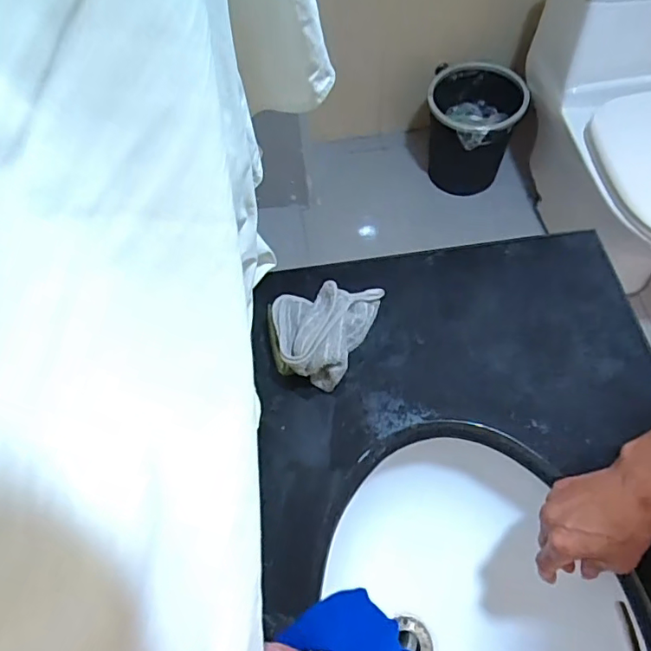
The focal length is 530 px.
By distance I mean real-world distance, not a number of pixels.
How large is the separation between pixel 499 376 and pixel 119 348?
0.50 meters

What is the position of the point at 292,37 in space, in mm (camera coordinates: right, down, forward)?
(-26, -222, 412)

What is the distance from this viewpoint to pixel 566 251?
26.00 inches

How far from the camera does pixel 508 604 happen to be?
0.60 metres

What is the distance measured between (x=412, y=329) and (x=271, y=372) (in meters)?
0.17

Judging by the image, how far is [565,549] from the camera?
1.530 ft

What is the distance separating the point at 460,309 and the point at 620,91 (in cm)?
104.8

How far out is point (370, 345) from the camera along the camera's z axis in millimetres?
621

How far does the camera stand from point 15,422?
12.8 centimetres

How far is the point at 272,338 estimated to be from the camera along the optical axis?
0.61 metres

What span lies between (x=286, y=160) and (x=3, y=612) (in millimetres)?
1618

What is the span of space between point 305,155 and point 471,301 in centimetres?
112.9

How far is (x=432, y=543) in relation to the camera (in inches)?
25.47

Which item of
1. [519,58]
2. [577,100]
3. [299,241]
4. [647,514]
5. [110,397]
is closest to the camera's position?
[110,397]

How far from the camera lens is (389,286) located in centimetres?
64.3

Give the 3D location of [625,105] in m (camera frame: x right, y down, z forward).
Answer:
(0.736, -0.541, 1.311)

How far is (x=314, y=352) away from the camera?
56.3 cm

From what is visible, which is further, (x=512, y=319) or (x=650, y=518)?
(x=512, y=319)

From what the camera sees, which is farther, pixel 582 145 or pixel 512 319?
pixel 582 145

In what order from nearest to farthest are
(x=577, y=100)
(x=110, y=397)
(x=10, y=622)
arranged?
(x=10, y=622), (x=110, y=397), (x=577, y=100)

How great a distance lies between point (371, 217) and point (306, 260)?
0.28 m

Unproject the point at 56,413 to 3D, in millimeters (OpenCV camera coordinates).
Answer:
(-71, 23, 141)

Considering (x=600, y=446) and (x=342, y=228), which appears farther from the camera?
(x=342, y=228)
